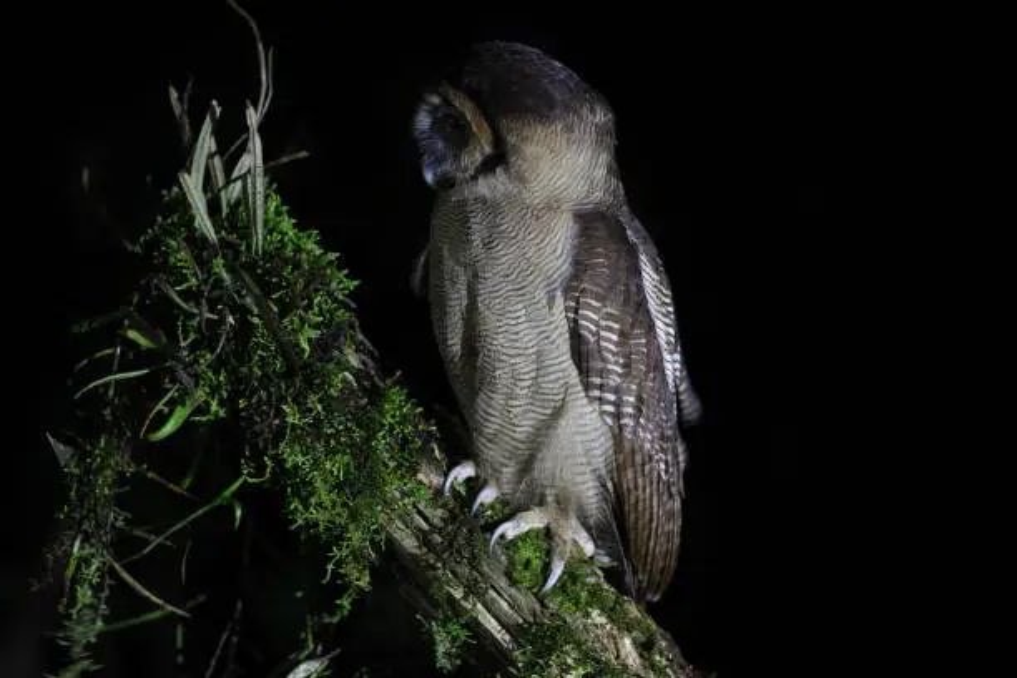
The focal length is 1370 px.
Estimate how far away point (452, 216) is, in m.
1.200
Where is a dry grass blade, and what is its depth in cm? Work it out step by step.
Pixel: (255, 183)
Edges: (250, 103), (258, 255)
Size in pixels = sqrt((258 - 250)^2 + (255 - 103)^2) = 152 px
Real size ≈ 12.0 cm
Depth = focal length * real size / size in pixels = 1370 * 12.0 / 152 = 108.2 cm
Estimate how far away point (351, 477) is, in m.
1.114
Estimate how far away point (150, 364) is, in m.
1.127
